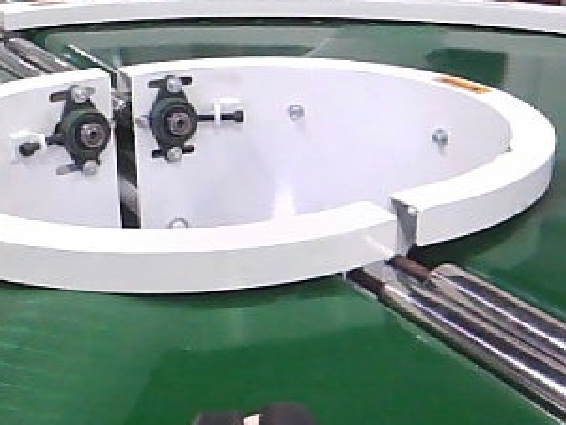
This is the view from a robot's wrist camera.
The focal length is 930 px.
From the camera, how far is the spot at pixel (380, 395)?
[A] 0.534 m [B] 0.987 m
A
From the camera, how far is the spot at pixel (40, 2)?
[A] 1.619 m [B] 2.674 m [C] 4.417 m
A
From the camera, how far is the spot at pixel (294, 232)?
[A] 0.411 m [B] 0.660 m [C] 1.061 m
B
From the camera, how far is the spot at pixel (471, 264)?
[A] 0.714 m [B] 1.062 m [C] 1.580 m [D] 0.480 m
A
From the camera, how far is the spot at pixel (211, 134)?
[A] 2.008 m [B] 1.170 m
B
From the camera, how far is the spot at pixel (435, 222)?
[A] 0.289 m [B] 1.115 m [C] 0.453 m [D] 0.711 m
D
